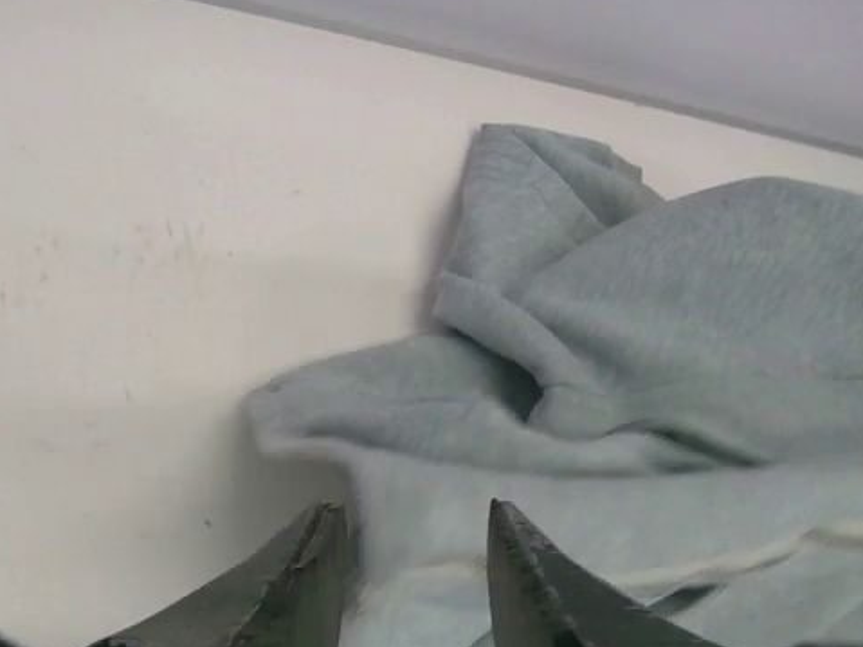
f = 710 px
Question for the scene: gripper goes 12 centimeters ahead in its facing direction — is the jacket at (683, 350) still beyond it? Yes
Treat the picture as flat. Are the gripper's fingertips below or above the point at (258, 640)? Above
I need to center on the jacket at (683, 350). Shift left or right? Right
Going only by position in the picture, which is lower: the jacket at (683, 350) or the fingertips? The fingertips
